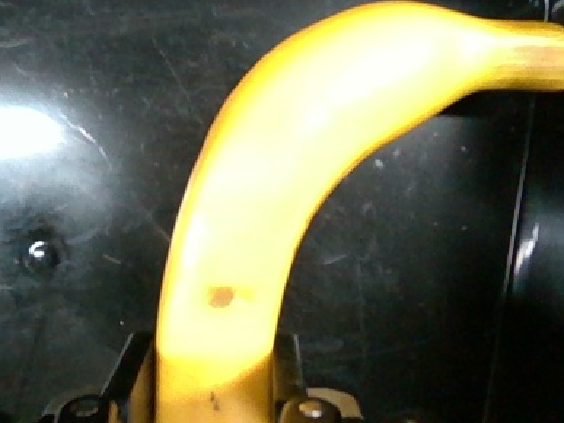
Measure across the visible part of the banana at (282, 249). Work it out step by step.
True span ≈ 13.0 cm
Edge pixels: (156, 417), (460, 13)
Span in pixels = √((460 - 156)² + (417 - 13)²) = 506 px
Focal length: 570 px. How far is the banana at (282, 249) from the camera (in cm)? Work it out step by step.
Depth = focal length × true span / span in pixels = 570 × 13.0 / 506 = 14.6 cm
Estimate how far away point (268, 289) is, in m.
0.14
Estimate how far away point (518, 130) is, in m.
0.18
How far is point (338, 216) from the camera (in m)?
0.18
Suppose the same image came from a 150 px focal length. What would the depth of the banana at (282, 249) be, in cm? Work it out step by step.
Depth = focal length × true span / span in pixels = 150 × 13.0 / 506 = 3.9 cm
